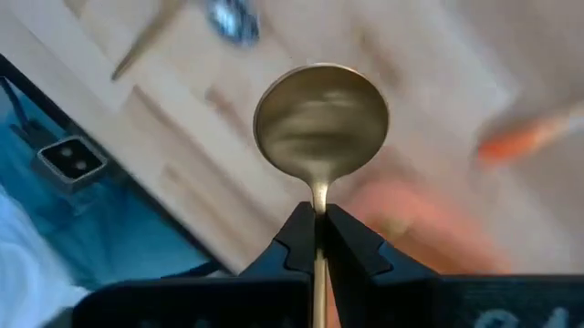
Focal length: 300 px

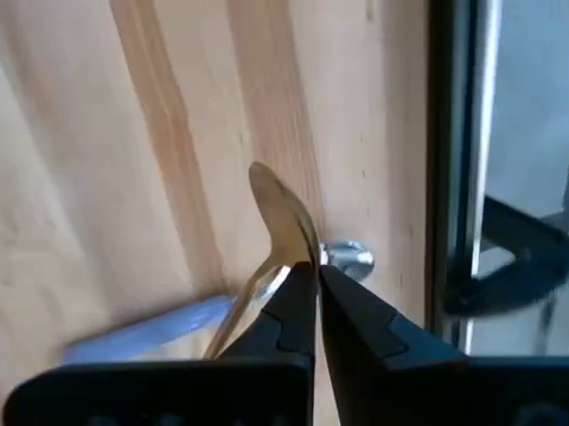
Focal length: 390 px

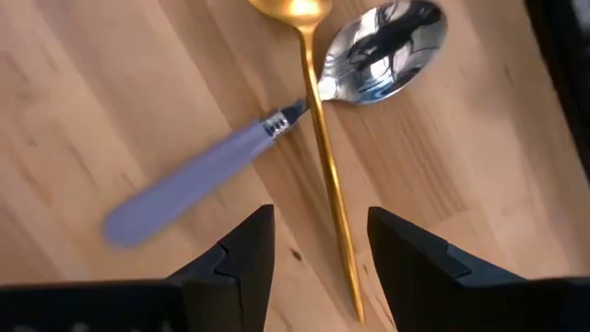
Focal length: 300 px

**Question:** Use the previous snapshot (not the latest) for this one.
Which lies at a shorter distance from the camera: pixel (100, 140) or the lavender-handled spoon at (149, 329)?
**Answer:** pixel (100, 140)

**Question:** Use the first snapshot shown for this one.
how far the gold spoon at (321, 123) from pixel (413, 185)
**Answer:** 16.7 centimetres

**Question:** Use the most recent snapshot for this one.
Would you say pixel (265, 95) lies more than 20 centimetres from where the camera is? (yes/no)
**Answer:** no

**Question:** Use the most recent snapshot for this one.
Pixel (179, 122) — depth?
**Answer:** 12.8 centimetres

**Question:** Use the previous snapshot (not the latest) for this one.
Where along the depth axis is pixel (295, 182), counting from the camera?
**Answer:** 20.0 centimetres

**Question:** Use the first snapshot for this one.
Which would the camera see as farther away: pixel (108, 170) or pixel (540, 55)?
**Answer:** pixel (108, 170)

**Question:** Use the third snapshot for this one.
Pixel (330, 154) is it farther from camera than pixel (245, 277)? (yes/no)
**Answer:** yes

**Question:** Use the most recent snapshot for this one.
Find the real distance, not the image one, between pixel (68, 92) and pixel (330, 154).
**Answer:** 11.2 centimetres

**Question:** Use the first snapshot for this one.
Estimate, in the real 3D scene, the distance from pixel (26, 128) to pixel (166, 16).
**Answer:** 19.6 centimetres

